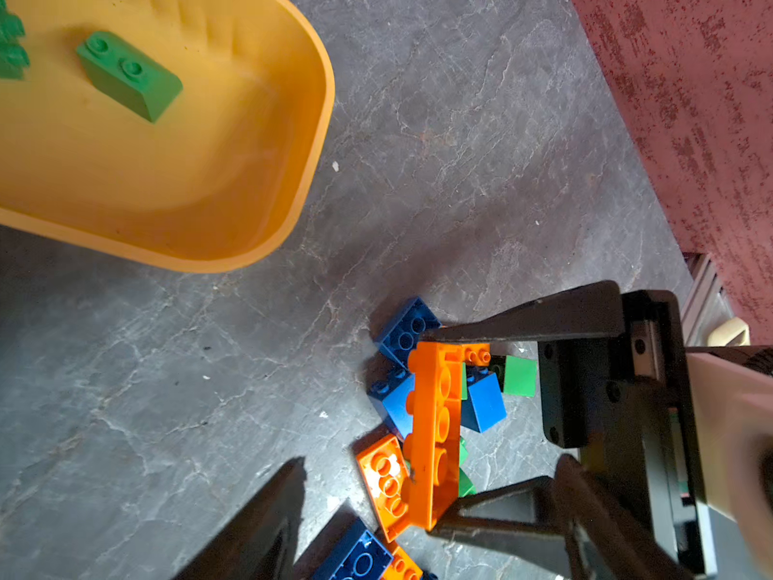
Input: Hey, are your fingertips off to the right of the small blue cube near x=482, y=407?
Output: no
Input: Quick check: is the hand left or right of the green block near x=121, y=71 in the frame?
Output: right
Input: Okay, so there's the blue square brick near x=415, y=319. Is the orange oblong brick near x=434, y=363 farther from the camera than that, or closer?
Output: closer
